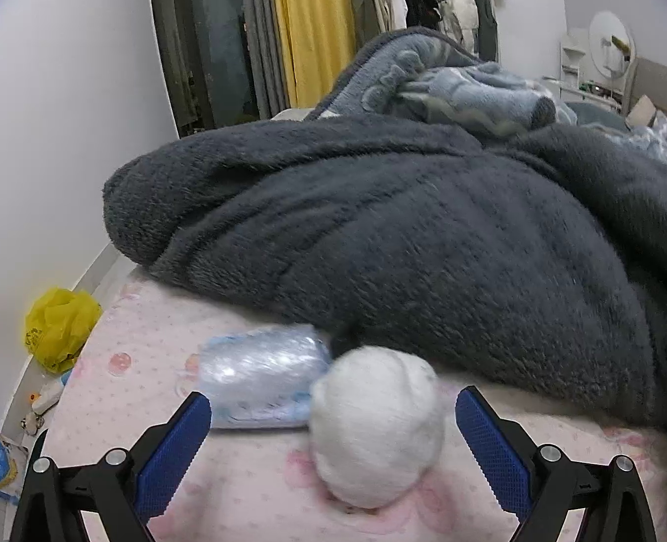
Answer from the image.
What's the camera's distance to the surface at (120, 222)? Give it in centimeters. ~23.7 cm
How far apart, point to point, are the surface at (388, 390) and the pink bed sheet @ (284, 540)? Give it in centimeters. ~8.4 cm
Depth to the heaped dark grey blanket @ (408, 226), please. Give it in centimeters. ~16.9 cm
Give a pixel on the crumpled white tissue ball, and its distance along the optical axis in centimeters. (378, 425), 9.4 cm
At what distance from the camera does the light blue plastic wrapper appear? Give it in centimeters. ~12.9 cm
